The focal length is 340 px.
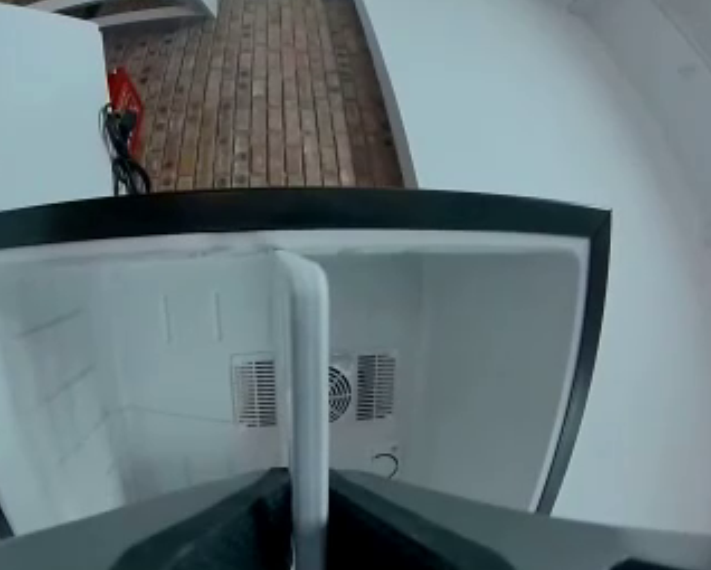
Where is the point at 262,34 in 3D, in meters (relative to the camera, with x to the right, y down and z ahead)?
(-0.384, -1.161, 1.327)

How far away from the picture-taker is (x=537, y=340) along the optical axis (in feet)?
0.78

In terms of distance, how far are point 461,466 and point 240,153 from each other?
1068 mm

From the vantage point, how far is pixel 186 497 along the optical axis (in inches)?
2.96

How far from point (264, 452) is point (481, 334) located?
0.30 metres

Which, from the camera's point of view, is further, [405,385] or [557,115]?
[557,115]

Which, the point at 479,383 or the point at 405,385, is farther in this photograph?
the point at 405,385

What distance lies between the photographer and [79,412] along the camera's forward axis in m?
0.25

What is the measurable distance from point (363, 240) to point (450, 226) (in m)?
0.05

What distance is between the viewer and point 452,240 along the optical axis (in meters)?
0.18

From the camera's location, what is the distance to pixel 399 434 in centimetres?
42.4

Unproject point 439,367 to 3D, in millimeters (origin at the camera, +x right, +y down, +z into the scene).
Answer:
(98, 94, 383)

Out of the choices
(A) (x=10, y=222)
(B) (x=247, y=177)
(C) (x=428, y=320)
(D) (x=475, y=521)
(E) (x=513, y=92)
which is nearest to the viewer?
(D) (x=475, y=521)

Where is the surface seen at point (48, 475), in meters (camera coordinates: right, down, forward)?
(-0.248, 0.156, 0.182)

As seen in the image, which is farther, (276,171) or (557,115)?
(557,115)

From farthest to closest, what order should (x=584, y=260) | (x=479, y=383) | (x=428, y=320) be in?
(x=428, y=320) → (x=479, y=383) → (x=584, y=260)

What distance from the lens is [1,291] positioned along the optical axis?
0.523 feet

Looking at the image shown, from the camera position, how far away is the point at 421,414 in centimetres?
41.8

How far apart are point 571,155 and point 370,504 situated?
1524 millimetres

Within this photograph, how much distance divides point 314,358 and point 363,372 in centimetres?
32.7

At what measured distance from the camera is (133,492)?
12.78 inches

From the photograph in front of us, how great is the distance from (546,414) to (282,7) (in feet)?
6.59

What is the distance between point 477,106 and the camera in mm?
1180
